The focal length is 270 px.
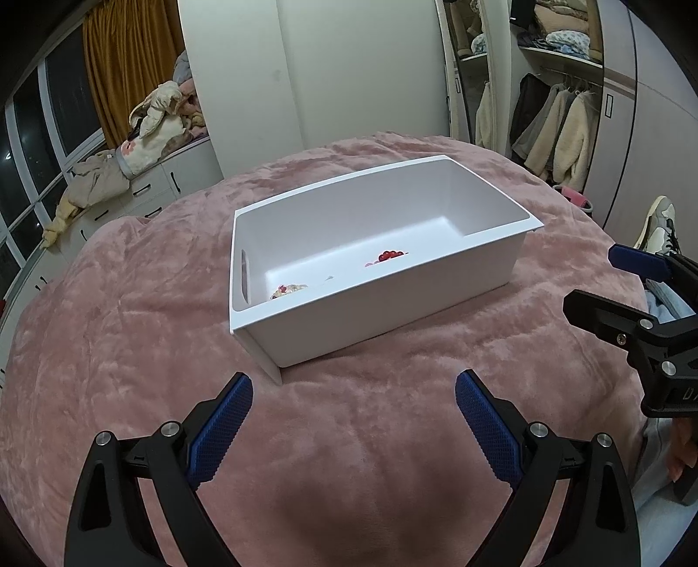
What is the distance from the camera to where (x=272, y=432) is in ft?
0.68

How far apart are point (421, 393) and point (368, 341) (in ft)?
0.24

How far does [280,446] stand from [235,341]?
12.7 cm

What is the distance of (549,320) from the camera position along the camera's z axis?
0.23 meters

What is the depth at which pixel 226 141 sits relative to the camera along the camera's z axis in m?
0.89

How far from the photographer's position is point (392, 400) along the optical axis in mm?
222

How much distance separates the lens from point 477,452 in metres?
0.17

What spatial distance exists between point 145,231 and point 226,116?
2.260 ft

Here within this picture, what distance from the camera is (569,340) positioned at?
0.692 ft

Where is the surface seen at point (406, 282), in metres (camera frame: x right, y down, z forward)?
(0.044, -0.014, 0.212)

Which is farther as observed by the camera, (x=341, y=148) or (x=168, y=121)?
(x=168, y=121)

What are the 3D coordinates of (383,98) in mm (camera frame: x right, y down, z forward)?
(154, -987, 1027)

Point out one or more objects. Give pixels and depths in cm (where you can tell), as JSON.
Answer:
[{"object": "jewelry", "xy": [389, 255]}, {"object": "pink blanket", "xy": [130, 332], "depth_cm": 28.0}]

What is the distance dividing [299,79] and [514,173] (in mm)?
976

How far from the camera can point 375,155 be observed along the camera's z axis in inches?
20.74

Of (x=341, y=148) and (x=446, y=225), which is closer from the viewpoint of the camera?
(x=446, y=225)

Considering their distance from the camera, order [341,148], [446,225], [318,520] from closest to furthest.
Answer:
[318,520] < [446,225] < [341,148]

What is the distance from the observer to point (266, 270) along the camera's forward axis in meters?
0.35
